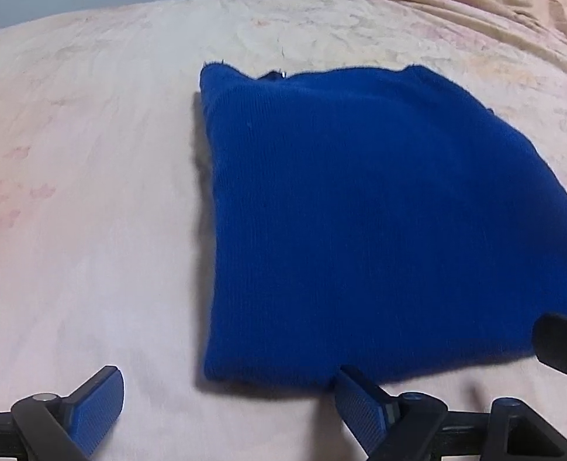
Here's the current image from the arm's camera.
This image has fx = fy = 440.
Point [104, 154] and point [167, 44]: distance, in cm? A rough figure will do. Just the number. 22
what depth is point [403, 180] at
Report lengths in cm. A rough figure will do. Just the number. 22
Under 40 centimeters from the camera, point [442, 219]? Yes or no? yes
